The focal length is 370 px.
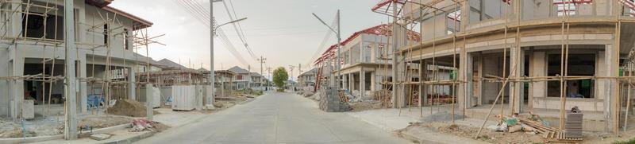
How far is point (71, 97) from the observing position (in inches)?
415

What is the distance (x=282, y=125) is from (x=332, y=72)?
42685 millimetres

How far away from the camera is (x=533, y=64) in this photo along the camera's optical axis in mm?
16734

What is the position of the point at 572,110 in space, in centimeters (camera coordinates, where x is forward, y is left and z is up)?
(1172, -804, -120)

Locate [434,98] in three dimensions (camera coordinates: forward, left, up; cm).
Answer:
(2844, -895, -200)

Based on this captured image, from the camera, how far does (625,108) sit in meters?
17.0

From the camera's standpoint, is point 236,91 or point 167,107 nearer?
point 167,107

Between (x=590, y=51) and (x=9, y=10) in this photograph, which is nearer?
(x=9, y=10)

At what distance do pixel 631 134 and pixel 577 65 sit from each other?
8.30 m

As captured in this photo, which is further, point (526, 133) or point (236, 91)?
point (236, 91)

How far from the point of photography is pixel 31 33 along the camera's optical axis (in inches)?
821

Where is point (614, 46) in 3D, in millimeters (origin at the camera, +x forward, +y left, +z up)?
(12734, -10174, 869)

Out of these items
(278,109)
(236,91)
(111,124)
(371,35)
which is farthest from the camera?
(236,91)

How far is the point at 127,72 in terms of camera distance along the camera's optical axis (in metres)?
26.0

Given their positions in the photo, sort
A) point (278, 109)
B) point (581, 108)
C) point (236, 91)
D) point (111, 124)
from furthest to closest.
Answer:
point (236, 91), point (278, 109), point (581, 108), point (111, 124)

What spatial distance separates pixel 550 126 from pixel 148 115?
1526 cm

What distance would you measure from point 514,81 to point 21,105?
1754 cm

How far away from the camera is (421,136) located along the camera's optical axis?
1134 centimetres

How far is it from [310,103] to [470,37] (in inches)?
779

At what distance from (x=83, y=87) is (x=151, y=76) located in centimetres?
2134

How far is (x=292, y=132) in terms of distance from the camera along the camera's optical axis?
12.7 metres

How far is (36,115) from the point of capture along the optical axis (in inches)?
591

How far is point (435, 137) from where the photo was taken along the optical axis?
36.7 feet
